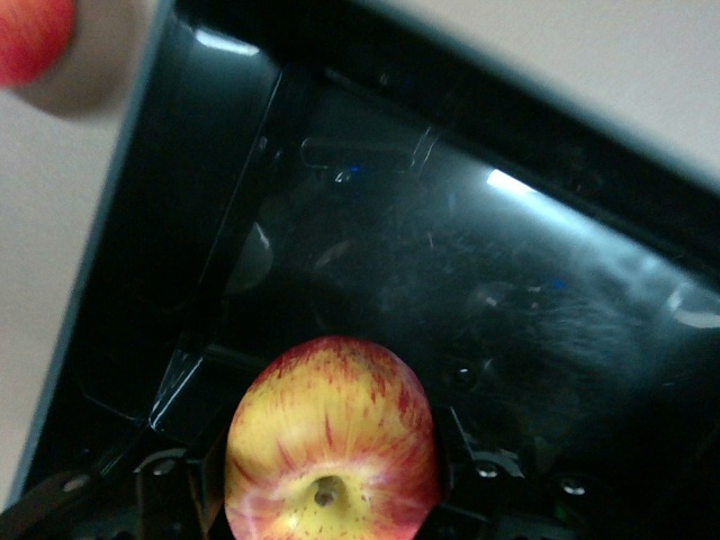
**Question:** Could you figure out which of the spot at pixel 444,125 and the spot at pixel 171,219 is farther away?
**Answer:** spot at pixel 444,125

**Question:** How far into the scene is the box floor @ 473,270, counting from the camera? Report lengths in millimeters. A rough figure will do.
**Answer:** 225

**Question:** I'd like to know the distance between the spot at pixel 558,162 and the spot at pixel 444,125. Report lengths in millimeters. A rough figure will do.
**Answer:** 57

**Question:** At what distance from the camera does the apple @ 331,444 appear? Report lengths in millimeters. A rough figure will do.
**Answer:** 120

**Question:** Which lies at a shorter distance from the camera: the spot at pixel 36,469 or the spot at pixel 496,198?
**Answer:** spot at pixel 36,469

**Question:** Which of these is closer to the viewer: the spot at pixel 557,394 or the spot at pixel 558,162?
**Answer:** spot at pixel 558,162

